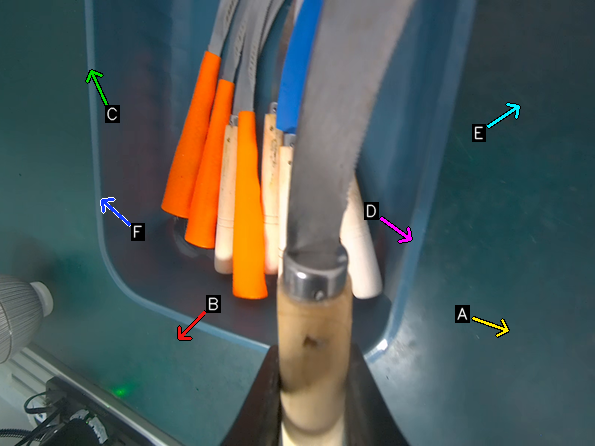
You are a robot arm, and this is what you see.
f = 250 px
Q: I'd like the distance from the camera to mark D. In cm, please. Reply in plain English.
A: The camera sees mark D at a depth of 13.8 cm.
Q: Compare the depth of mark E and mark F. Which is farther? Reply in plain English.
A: Of the pair mark E and mark F, the one farther out is mark F.
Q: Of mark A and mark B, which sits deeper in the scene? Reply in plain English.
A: Of mark A and mark B, the more remote from the camera is mark B.
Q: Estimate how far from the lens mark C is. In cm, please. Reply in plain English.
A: Relative to the camera, mark C sits at a depth of 17.4 cm.
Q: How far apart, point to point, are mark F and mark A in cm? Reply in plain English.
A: A string stretched from mark F to mark A would measure 33.2 cm.
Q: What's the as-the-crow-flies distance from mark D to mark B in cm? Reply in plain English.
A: The 3D distance between mark D and mark B comes to 29.3 cm.
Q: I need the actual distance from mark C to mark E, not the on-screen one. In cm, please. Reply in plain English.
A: Between mark C and mark E, the distance is 29.7 cm.
